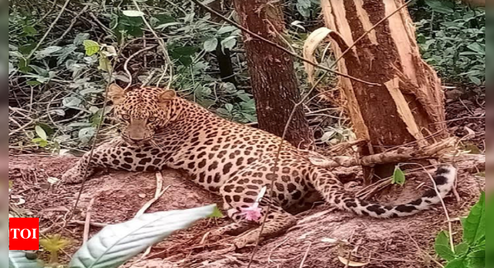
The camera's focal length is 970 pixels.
> Which is nearest the camera out of the thin branch near (93, 145) and point (33, 199)?
the thin branch near (93, 145)
> Tell me: point (233, 67) or the leopard near (231, 164), which is nearer the camera?
the leopard near (231, 164)
> Give me the depth of the fallen branch near (386, 156). In meters, please.
~3.27 metres
